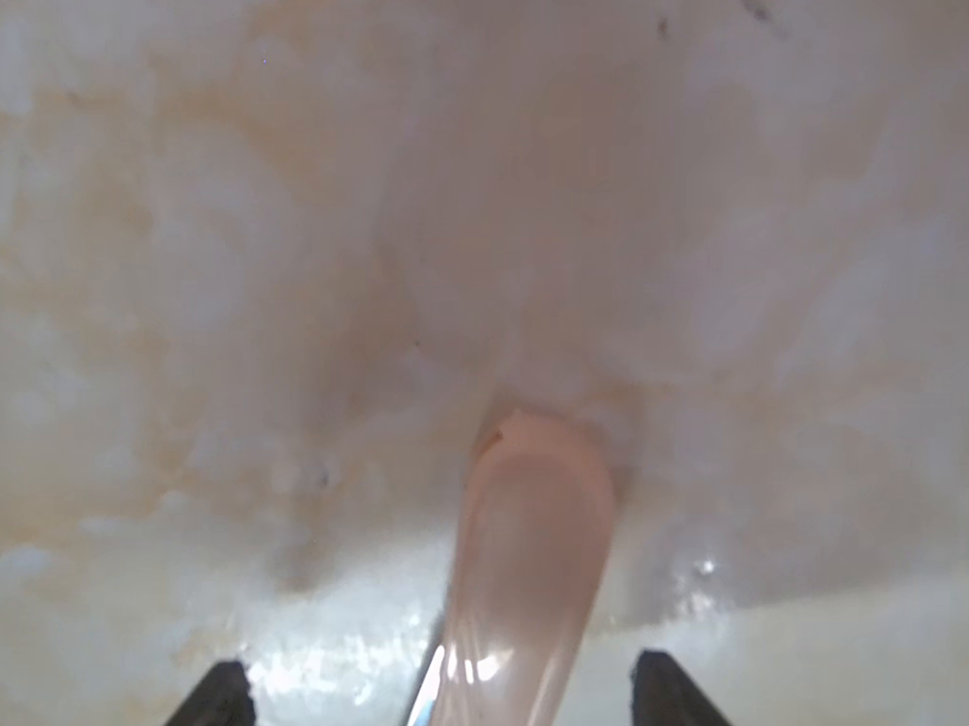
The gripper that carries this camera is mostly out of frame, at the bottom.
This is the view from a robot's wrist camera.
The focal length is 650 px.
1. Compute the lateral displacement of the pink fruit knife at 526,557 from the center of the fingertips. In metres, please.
Right 0.015 metres.
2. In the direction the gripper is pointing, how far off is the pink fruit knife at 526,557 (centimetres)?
1.5 centimetres.
